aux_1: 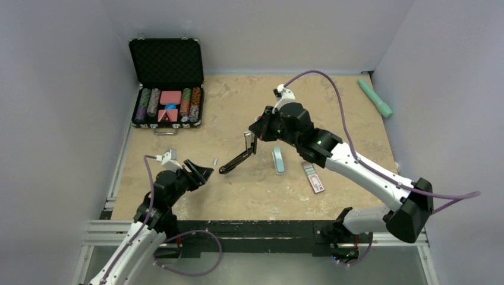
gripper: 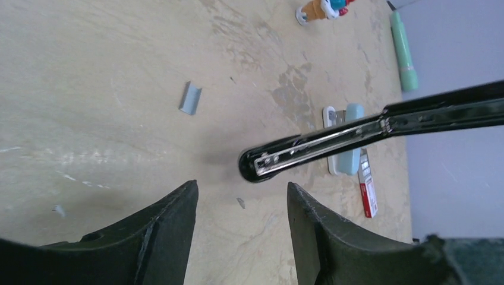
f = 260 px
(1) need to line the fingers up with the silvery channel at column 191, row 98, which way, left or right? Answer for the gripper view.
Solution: left
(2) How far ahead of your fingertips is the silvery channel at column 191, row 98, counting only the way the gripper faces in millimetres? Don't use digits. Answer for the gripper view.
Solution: ninety-seven millimetres
